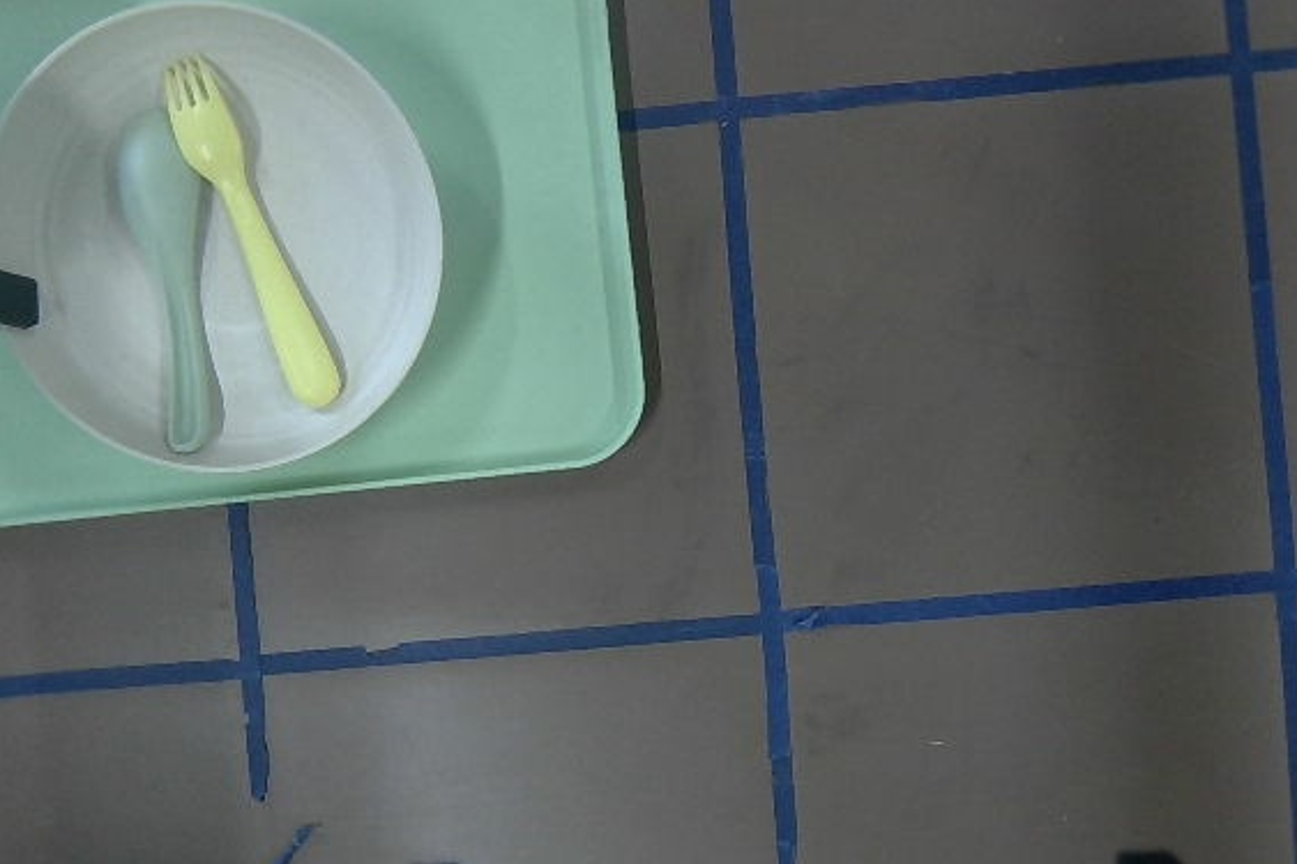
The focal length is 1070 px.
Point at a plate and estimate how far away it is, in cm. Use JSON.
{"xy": [337, 162], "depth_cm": 49.2}
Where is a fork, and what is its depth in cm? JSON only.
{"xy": [203, 125], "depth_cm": 48.0}
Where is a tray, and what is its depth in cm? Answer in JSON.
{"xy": [480, 35], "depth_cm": 48.9}
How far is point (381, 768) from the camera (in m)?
0.499
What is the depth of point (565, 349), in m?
0.492
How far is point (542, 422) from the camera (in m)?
0.493
